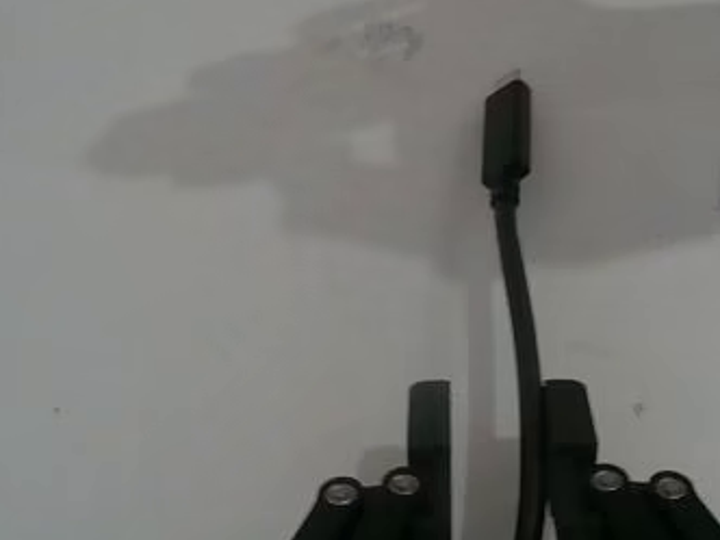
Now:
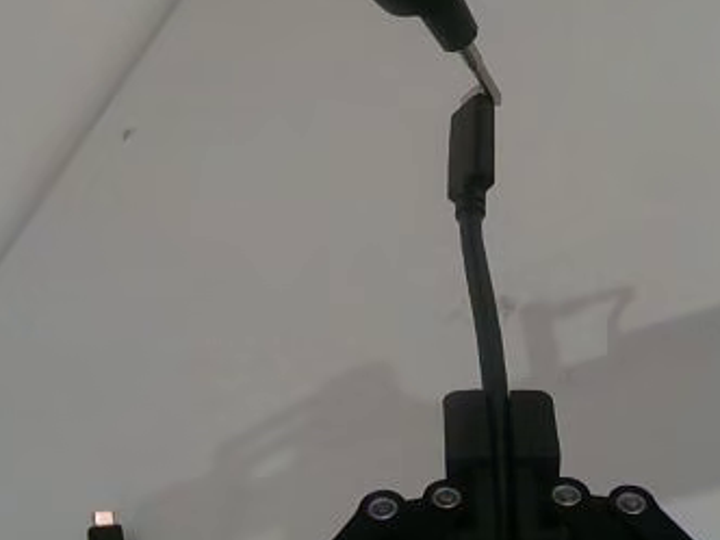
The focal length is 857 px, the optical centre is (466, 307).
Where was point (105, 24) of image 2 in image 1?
out of view
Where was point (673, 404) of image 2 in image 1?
[645, 193]
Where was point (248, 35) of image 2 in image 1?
out of view
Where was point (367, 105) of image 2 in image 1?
out of view
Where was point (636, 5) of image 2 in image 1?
out of view
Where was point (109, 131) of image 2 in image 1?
out of view
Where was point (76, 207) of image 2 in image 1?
out of view
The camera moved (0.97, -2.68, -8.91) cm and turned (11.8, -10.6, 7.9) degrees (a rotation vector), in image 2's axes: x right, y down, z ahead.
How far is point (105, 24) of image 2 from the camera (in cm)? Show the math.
In image 1: out of view, so can't triangulate
Depth ≈ 52.0 cm
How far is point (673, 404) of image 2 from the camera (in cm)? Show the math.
In image 1: (645, 193)
Lens distortion: small
Corrected for the turn = (645, 193) rotated by (-11.8, 10.6, -7.9) degrees = (810, 333)
Shift in x = 810 − 673 = 137 px
Pixels from centre = 810 − 466 = 344 px
Depth = (focal length × move right − pixels from centre × move ahead) ÷ shift = (857 × 0.97 − 344 × (-8.91)) ÷ 137 = (831.29 − (-3065.04)) ÷ 137 = 3896.33 ÷ 137 = 28.4 cm
